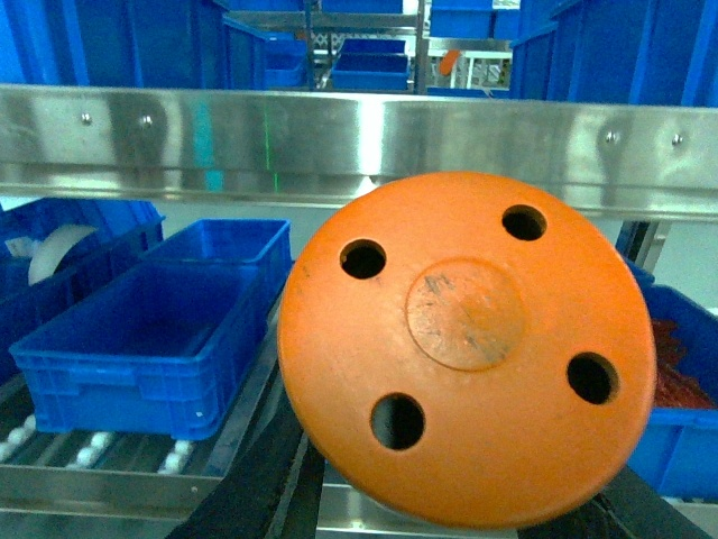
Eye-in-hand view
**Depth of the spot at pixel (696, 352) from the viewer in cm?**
92.2 cm

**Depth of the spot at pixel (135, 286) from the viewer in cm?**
104.1 cm

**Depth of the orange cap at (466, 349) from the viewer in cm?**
6.9 cm

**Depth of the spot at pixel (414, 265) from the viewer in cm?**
7.0 cm

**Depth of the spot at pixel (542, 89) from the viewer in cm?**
91.6 cm

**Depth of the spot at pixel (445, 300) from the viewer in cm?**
6.9 cm

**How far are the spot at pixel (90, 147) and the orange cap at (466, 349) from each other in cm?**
45.4 cm

